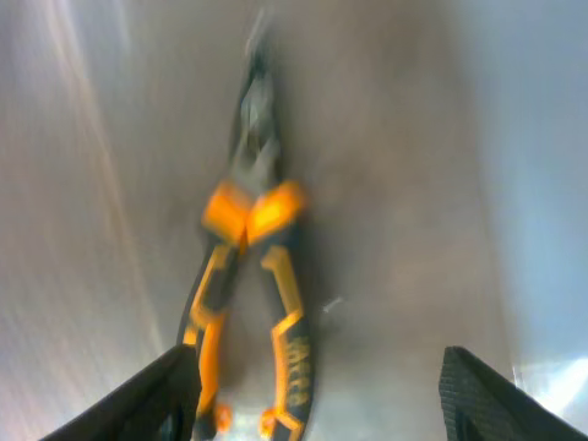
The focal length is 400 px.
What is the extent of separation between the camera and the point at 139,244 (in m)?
0.188

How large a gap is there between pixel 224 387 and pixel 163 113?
131mm

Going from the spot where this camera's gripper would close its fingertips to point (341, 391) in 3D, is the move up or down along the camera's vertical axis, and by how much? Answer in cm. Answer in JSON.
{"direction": "down", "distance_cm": 4.7}

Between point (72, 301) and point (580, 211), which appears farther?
point (72, 301)

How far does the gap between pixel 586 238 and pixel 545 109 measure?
0.201ft

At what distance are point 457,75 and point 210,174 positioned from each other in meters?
0.119

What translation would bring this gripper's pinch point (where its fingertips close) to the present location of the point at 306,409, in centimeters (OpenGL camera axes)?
(0.1, -5.3, -8.9)

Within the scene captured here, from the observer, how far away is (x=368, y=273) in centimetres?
18.1

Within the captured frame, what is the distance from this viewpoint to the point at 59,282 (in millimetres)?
193

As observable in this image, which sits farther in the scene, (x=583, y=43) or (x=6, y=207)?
(x=6, y=207)

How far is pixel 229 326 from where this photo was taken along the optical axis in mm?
188

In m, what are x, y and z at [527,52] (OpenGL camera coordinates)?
(0.102, 0.074, -0.167)

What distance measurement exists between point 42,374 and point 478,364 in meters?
0.204

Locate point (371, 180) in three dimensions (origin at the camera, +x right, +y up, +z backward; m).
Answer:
(0.035, 0.018, -0.178)

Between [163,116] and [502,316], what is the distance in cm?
18.0

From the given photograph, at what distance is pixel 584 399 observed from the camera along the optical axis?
181 millimetres

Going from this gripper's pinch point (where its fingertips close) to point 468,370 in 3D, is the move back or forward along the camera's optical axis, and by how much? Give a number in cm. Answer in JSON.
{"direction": "back", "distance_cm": 1.8}

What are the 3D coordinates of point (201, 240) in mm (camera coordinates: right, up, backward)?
(-42, -9, -185)

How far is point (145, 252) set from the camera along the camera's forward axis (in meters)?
0.188

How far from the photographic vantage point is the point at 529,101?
16.9 cm

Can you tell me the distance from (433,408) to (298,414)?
65 mm

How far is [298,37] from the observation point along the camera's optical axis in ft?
0.570

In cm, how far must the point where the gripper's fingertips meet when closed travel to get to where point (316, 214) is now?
9.3

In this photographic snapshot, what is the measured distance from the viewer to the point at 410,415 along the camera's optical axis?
0.187 meters
